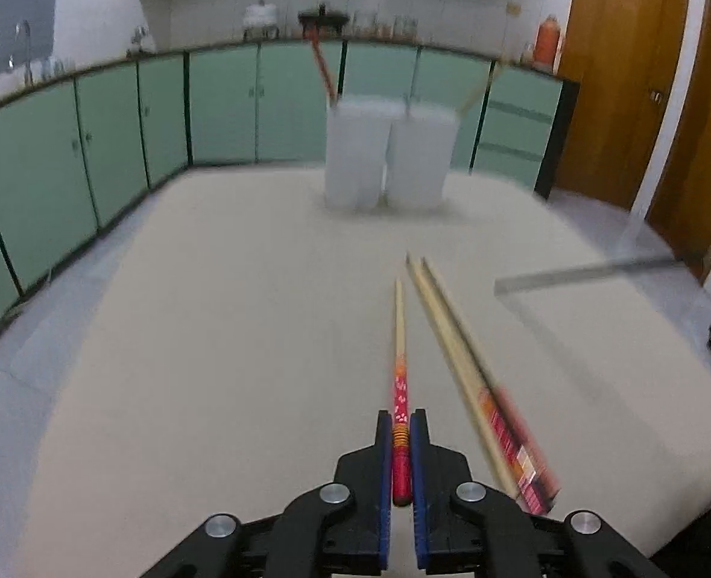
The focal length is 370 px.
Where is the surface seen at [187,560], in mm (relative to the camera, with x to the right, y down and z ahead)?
(-35, 51, 52)

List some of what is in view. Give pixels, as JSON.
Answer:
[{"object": "red-handled chopstick", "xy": [400, 361]}]

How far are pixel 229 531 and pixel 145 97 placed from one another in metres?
2.073

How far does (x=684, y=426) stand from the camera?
192 millimetres

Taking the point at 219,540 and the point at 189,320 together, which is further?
the point at 189,320

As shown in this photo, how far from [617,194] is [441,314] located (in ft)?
9.085

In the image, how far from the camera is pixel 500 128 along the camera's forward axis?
5.538ft

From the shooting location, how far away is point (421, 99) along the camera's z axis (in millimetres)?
1691

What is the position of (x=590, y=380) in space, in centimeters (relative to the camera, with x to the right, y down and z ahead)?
(17.8, 6.7, 23.4)

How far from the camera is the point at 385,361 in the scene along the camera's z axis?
24.4 cm

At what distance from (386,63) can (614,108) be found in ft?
5.230

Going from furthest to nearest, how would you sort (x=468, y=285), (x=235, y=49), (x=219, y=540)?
(x=235, y=49) > (x=468, y=285) > (x=219, y=540)

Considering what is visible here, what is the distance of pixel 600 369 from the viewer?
244 mm

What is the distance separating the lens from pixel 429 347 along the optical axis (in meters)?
0.257

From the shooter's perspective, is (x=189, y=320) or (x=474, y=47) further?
(x=474, y=47)

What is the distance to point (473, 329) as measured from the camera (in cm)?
27.6

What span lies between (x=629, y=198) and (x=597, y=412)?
282.8 centimetres

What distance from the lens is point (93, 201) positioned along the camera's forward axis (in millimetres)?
1309
